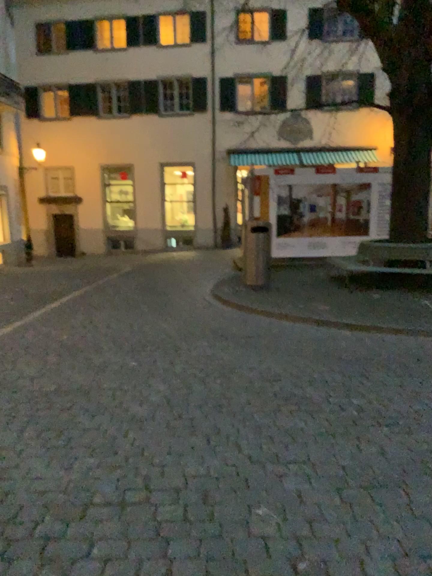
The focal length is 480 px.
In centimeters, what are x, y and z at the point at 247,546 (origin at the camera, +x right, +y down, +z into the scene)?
(14, 112, 203)

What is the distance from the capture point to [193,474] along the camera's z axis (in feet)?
8.54

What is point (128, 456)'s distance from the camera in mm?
2814

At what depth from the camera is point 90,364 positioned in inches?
178

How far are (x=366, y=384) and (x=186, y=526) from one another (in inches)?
87.4

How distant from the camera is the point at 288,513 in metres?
2.26

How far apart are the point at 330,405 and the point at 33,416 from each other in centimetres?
213

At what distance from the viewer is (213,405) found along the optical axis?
3.56m

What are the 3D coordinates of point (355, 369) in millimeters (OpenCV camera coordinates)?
(1246, 775, 4281)

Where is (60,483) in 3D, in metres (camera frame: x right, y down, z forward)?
(-0.82, 1.07, 2.55)

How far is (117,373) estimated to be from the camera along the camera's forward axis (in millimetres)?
4277

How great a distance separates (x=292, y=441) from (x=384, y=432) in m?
0.62

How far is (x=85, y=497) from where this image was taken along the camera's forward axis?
2.42 metres

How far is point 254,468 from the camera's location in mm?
2662

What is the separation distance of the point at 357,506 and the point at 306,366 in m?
2.10

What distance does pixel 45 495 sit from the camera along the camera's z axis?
8.04ft
